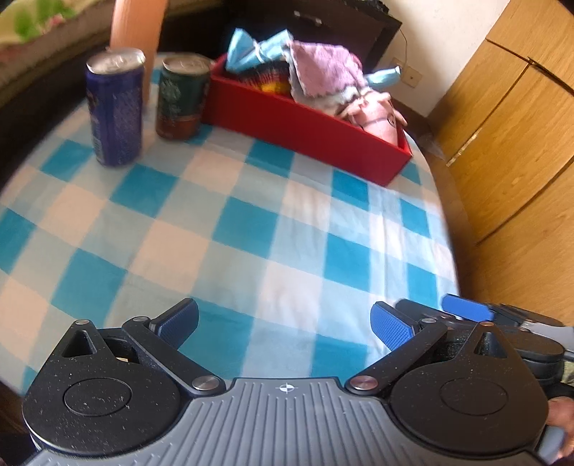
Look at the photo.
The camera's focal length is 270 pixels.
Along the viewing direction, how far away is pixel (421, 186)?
Somewhere near 41.2 cm.
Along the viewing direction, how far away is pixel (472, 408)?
Somewhere near 4.2 cm.
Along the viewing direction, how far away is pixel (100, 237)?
Somewhere near 19.4 cm.
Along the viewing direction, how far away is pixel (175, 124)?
Somewhere near 25.7 cm.
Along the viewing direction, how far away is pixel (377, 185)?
Somewhere near 36.8 cm.
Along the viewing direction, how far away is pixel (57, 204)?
Somewhere near 18.8 cm.
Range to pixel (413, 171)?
Its depth is about 42.7 cm.
